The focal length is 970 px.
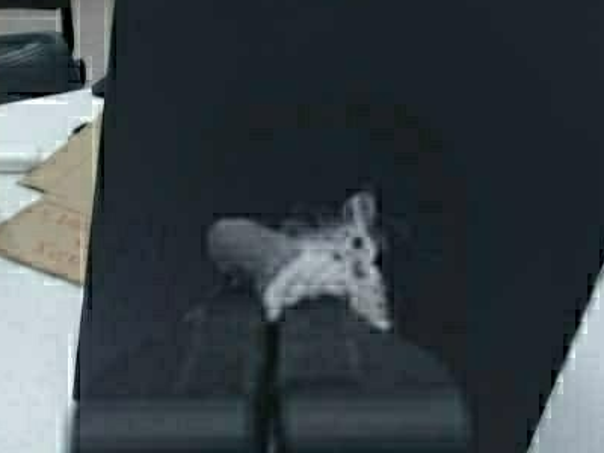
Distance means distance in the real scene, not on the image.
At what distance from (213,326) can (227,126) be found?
33.1 centimetres

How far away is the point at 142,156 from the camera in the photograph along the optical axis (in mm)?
505

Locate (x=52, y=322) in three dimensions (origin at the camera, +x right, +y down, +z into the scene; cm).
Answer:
(-19.7, 7.6, 76.5)

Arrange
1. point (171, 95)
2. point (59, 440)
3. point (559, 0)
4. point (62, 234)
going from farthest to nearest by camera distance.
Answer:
1. point (62, 234)
2. point (59, 440)
3. point (171, 95)
4. point (559, 0)

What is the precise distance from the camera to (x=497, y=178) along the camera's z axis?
15.86 inches

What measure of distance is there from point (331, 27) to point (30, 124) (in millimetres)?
697

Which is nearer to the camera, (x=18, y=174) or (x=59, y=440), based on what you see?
(x=59, y=440)

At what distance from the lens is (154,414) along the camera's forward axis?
11.0 cm

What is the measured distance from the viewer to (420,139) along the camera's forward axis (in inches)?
16.39

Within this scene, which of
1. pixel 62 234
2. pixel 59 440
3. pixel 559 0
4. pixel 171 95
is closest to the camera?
pixel 559 0

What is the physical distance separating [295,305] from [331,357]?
0.03 metres

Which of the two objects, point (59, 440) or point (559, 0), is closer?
point (559, 0)

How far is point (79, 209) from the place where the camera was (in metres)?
0.90

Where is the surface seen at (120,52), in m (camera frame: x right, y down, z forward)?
(-0.092, -0.088, 0.487)

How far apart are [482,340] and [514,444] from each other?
5.2 cm

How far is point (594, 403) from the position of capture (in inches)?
27.87

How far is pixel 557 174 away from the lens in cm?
38.8

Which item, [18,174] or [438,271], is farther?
[18,174]

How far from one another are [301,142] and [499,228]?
102 millimetres

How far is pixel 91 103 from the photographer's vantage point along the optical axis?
1094 millimetres

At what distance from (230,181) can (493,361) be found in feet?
0.51

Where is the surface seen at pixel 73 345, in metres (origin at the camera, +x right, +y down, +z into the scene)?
(-0.175, 0.091, 0.741)

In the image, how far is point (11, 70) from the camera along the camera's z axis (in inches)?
72.68
